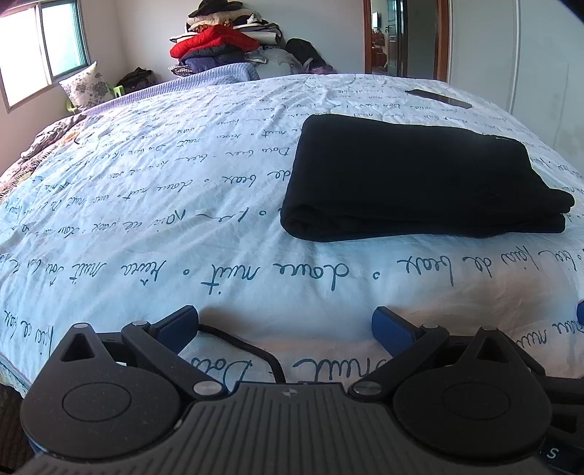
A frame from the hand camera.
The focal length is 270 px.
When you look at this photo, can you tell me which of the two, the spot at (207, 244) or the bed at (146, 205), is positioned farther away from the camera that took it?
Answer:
The farther one is the bed at (146, 205).
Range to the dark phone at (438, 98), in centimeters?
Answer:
Maybe 50.2 cm.
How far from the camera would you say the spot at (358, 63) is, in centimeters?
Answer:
I'd estimate 216.1 cm.
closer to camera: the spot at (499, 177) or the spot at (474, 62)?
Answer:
The spot at (499, 177) is closest.
